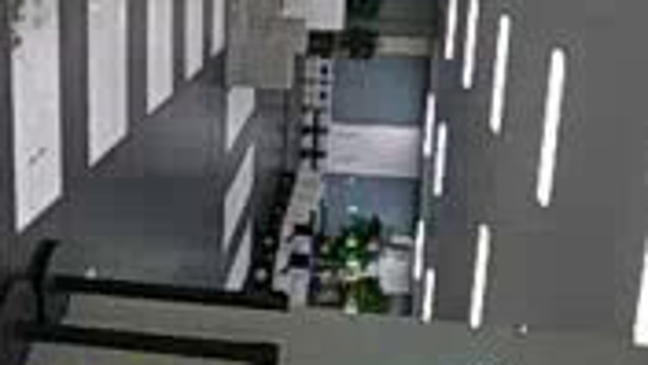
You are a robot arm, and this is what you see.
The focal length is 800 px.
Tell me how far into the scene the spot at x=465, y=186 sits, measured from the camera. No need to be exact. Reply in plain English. The picture puts the spot at x=465, y=186 at a depth of 34 ft.
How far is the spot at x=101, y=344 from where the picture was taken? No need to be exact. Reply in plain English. The estimated depth of the spot at x=101, y=344 from the camera is 8 ft.
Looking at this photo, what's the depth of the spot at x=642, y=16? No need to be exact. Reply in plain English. The spot at x=642, y=16 appears at a camera distance of 15 ft.
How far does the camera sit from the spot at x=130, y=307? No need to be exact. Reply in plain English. The z-distance from the camera to the spot at x=130, y=307 is 11 ft.
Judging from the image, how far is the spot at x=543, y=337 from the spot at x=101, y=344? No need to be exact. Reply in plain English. The spot at x=101, y=344 lies at a distance from the spot at x=543, y=337 of about 5 ft.
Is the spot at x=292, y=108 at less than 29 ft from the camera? no
